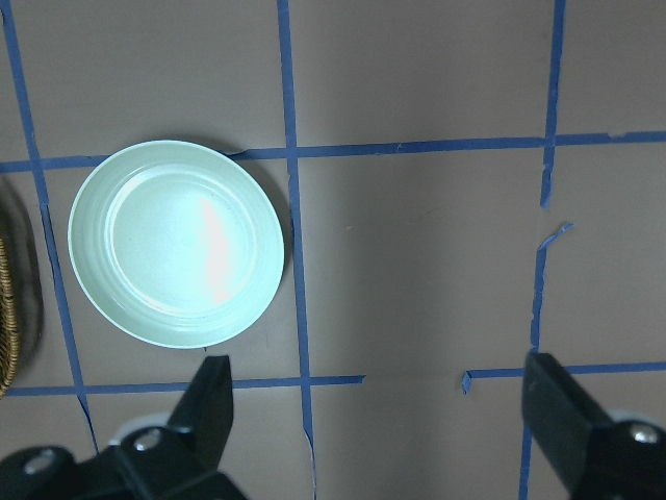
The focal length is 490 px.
Measured only along the gripper's pointing direction, how far away from the fingertips is the plate at <177, 245>? Tell me briefly.
Answer: 30.3 cm ahead.
how far sideways is the plate at <177, 245> from the tool tip
Tell me briefly.
Answer: Best guess: 17.5 cm left.
